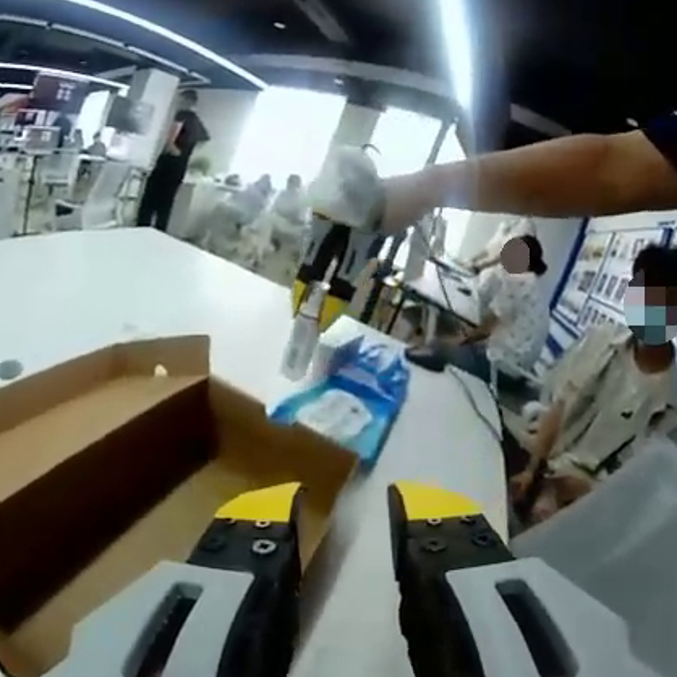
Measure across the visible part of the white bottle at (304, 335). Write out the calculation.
True size ≈ 12.4 cm
Edges: (291, 380), (320, 282)
Size in pixels = √((320 − 291)² + (380 − 282)²) = 102 px
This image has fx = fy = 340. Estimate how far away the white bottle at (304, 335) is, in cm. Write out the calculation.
Distance from the camera = focal length × true size / size in pixels = 340 × 12.4 / 102 = 41.3 cm
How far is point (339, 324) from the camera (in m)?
0.781
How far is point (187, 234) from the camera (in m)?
3.613
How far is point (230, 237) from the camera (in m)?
3.824
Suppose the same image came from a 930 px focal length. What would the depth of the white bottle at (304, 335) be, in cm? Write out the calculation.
Distance from the camera = focal length × true size / size in pixels = 930 × 12.4 / 102 = 113.1 cm
